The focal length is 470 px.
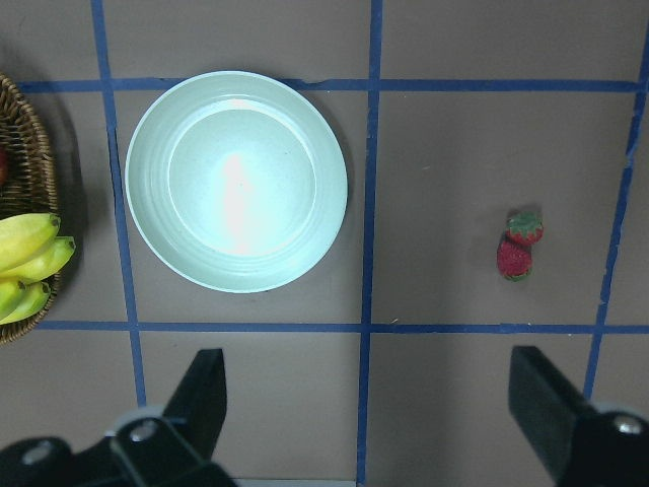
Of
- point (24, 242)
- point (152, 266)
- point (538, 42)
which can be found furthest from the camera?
point (152, 266)

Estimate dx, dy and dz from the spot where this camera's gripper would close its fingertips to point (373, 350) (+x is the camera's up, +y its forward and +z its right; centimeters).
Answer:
(-7.5, 33.6, 3.1)

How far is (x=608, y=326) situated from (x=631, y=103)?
22.0 cm

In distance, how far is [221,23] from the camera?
0.41 meters

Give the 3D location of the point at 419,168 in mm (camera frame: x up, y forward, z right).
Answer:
(68, 441, 81)

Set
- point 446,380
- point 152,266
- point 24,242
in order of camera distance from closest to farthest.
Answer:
1. point 24,242
2. point 152,266
3. point 446,380

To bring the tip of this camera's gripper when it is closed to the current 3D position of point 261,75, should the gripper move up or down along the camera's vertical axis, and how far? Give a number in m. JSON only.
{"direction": "up", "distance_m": 0.177}

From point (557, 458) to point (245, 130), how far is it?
37.2cm

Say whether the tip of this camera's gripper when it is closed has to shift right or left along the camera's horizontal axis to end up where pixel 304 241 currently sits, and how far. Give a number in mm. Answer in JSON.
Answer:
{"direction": "left", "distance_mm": 38}

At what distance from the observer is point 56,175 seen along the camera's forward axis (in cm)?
44.5

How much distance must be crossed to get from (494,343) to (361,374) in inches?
5.59

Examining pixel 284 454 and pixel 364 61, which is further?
pixel 284 454

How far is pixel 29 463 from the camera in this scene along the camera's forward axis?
8.9cm

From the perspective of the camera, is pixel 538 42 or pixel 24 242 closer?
pixel 24 242

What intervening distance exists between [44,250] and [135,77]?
0.17 meters

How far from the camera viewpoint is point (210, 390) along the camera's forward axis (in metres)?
0.13

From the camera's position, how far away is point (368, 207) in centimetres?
45.2

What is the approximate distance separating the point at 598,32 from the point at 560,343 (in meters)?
0.30

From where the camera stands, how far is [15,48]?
41.4cm

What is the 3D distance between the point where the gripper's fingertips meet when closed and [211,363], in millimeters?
53

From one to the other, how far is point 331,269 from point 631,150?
0.30 meters

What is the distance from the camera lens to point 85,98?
425 mm

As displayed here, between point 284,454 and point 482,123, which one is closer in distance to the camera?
point 482,123

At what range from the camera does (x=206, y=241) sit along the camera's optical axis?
455mm

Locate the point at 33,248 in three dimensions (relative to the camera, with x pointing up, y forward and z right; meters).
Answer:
(-0.005, 0.369, -0.233)

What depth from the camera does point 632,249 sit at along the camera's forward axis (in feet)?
1.52

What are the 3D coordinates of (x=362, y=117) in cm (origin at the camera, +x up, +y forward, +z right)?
(11.2, 42.8, 2.7)
